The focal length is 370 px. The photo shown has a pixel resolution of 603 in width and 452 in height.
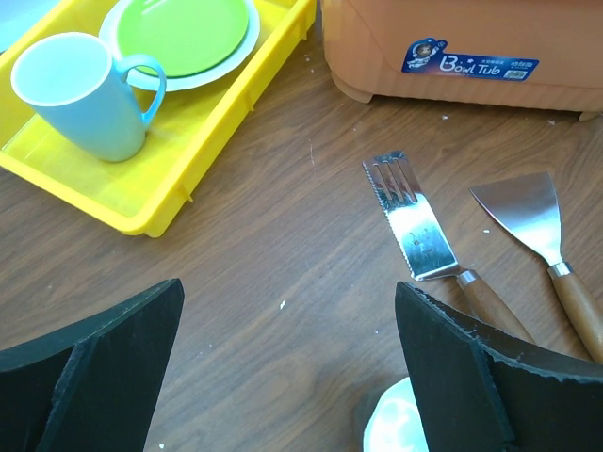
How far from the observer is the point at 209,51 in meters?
0.400

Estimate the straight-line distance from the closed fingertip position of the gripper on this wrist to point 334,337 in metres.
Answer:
0.196

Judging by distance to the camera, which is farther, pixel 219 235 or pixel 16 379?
pixel 219 235

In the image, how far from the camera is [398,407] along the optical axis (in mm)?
207

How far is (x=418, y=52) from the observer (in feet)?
1.084

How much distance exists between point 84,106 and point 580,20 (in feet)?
1.327

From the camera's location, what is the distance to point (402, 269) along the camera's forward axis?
350mm

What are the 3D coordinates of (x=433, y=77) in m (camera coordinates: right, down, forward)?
(0.125, -0.149, 0.360)

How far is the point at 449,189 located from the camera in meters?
0.381

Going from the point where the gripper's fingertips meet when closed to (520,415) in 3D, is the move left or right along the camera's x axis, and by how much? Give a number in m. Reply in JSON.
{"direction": "right", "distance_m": 0.045}

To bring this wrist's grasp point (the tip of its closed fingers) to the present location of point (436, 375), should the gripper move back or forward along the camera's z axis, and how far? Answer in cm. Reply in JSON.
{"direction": "back", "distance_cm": 4.6}

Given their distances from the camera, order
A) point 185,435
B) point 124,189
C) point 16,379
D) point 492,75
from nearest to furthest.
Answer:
point 16,379 < point 185,435 < point 492,75 < point 124,189

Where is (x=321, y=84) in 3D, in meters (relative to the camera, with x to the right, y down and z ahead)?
(0.017, -0.171, 0.433)

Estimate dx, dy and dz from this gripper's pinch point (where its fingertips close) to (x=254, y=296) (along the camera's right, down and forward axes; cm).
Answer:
(-4.1, 3.8, 19.3)

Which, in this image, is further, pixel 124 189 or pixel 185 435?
pixel 124 189

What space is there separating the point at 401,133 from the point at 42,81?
13.74 inches

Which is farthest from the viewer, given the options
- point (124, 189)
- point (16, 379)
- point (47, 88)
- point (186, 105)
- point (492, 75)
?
point (186, 105)

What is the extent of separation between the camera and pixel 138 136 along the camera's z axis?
37.9cm

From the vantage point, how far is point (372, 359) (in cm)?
32.0

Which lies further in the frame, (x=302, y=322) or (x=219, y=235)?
(x=219, y=235)

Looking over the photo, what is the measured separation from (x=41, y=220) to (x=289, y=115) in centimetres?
28.3

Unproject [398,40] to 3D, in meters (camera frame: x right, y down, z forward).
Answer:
(0.080, -0.166, 0.322)

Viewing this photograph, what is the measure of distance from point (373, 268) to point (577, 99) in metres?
0.272

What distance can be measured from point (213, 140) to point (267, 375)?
0.742ft

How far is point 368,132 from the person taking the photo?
408 millimetres

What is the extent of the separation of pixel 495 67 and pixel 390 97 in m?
0.117

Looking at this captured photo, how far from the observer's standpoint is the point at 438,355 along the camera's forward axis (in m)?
0.101
